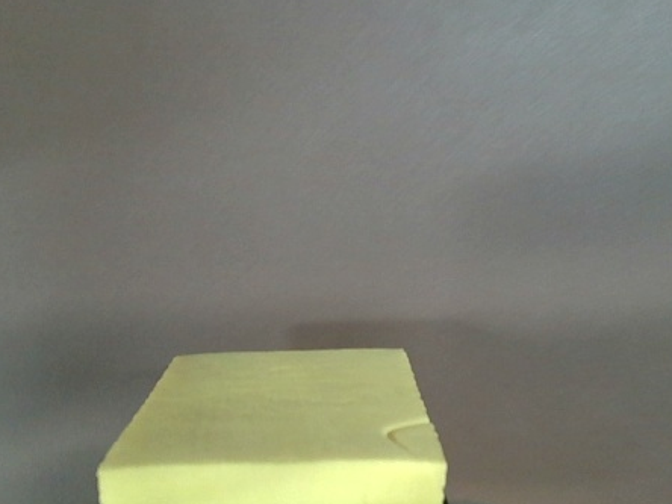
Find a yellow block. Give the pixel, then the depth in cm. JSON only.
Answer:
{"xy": [280, 466], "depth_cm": 10.4}

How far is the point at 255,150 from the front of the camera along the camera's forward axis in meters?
0.207

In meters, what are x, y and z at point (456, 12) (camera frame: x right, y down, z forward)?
(0.040, -0.081, 0.197)

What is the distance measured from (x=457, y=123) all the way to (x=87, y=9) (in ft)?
0.447

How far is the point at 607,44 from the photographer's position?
19.5cm

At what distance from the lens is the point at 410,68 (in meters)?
0.200

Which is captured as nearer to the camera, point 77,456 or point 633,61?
point 633,61

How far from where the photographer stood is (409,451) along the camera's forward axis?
0.356ft

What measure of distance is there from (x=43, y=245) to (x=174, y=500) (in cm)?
14.5

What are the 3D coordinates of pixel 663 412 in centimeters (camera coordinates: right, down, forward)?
(11.6, 5.7, 20.8)

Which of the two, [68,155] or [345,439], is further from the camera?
[68,155]

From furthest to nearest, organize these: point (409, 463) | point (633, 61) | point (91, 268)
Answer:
point (91, 268)
point (633, 61)
point (409, 463)

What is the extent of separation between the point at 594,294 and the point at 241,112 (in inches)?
5.46

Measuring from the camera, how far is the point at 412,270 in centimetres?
20.8

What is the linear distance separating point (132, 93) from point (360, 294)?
109mm

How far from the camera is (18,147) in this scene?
0.695ft

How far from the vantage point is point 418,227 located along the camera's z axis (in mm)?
206

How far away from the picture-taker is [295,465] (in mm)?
104
